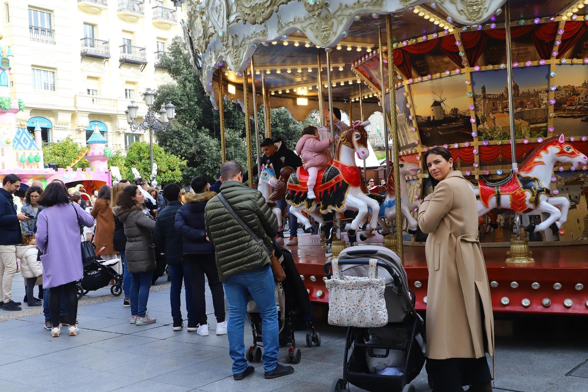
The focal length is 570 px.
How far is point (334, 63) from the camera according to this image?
1095cm

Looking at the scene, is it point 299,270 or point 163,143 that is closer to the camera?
point 299,270

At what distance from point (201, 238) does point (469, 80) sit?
4.43m

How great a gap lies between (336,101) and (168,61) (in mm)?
17170

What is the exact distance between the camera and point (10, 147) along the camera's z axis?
24.5 m

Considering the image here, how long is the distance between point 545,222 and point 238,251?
417 cm

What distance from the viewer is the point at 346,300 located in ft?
13.6

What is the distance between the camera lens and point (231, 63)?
8.16 metres

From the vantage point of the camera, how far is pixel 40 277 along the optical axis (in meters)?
9.48

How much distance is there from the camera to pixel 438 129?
8672mm

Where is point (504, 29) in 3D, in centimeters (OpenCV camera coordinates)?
(281, -223, 764)

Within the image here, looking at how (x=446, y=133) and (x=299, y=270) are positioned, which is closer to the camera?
(x=299, y=270)

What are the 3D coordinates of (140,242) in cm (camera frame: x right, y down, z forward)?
(-203, 61, 755)

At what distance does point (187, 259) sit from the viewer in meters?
6.80

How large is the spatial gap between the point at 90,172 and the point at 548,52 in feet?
96.6

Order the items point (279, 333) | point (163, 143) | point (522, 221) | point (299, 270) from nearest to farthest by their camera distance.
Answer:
1. point (279, 333)
2. point (299, 270)
3. point (522, 221)
4. point (163, 143)

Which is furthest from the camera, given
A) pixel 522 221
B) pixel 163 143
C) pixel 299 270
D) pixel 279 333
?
pixel 163 143

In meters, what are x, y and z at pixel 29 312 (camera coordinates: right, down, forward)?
(-4.16, 1.84, 9.01)

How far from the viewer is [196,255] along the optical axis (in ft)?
22.1

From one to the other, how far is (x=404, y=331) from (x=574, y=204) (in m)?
4.95

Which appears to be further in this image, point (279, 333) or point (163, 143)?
point (163, 143)

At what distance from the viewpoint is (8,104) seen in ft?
78.6

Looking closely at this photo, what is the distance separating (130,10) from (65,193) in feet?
150
